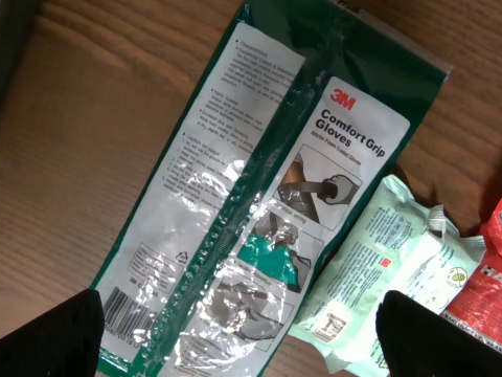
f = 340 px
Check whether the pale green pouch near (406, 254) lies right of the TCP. yes
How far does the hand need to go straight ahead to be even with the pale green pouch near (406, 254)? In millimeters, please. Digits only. 103
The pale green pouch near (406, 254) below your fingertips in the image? no
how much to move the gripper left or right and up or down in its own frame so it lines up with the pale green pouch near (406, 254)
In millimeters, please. 107 right, 59 down
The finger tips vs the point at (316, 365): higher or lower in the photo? higher
